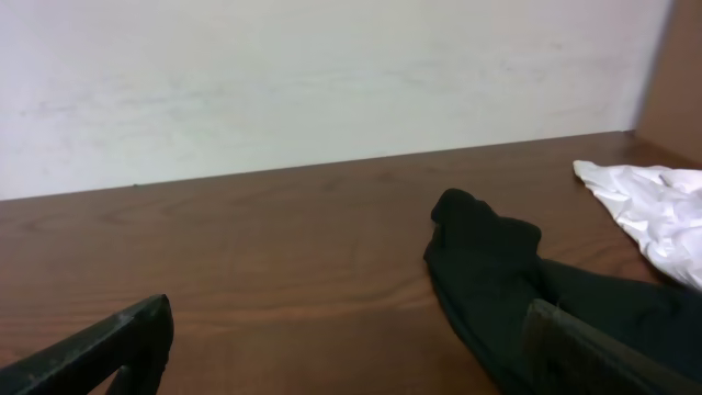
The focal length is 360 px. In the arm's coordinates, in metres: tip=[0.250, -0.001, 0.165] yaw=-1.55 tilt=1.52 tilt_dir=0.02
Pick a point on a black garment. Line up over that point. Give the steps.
Black garment: pixel (490, 273)
Spot straight below the gripper: below the image
Offset right in the image ~ 0.106 m
Offset up in the image ~ 0.176 m
Image right, in the arm's axes = (cos(yaw), sin(yaw)) = (cos(-1.55), sin(-1.55)) = (0.021, -1.000)
Image up, in the arm's axes = (-sin(yaw), cos(yaw)) = (1.000, 0.021)
Move = offset right * image right + offset up * image up = 0.106 * (0.021, -1.000) + 0.176 * (1.000, 0.021) = (0.178, -0.102) m
Target = tip + move = (0.250, -0.001) + (0.178, -0.102) = (0.428, -0.103) m
Length of the move = sqrt(0.178**2 + (-0.102)**2) = 0.205 m
Lined up to begin with (within 0.02 m)? 0.205 >= 0.02, so no
